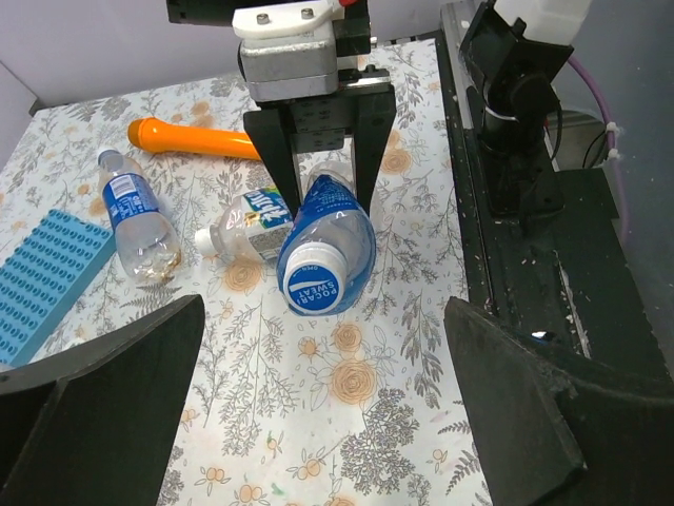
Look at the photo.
Is the white cap at (317, 269) further than 2 in from the axis the gripper points along? (yes/no)
No
Would the gripper's straight-line trajectory pass more than 2 in from the blue-labelled bottle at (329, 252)? (yes/no)
No
